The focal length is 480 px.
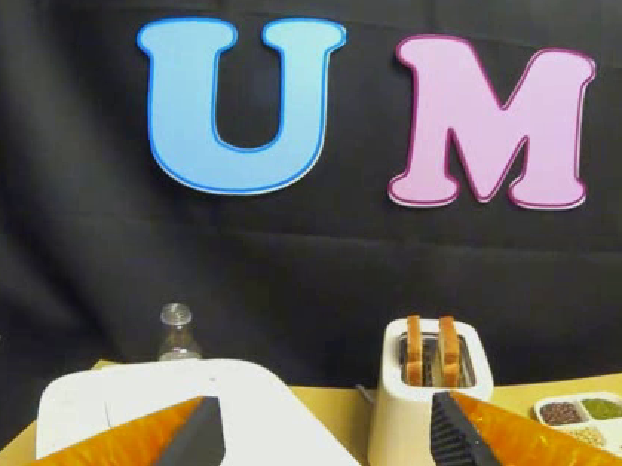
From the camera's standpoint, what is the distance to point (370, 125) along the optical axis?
685 mm

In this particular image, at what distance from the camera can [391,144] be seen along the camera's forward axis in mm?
691

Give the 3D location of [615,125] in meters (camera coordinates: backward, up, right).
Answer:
(-0.691, 0.200, 0.533)

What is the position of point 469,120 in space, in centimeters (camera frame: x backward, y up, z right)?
(-68.7, 19.3, 24.6)

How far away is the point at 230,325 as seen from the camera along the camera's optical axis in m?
0.744

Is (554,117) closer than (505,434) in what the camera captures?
No

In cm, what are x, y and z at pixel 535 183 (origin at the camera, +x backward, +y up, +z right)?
(-70.9, 8.5, 36.4)

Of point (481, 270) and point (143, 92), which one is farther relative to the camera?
point (481, 270)

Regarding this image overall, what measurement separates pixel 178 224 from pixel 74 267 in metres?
0.205

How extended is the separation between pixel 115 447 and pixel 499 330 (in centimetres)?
76.3

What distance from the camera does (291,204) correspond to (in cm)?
70.6

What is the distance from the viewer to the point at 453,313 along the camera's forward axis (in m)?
0.750

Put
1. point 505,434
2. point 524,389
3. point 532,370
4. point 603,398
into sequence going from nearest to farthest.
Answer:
point 505,434 < point 603,398 < point 524,389 < point 532,370

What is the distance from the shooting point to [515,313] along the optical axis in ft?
2.468

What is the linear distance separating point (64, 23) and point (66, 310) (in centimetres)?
54.9

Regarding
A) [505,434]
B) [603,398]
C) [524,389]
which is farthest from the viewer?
[524,389]

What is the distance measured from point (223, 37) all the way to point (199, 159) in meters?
0.213

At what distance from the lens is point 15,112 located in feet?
2.168

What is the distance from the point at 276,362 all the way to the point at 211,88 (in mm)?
504

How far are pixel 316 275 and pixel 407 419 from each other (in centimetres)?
32.0

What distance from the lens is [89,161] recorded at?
0.684m

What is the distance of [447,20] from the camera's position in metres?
0.653

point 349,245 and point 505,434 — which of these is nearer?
point 505,434
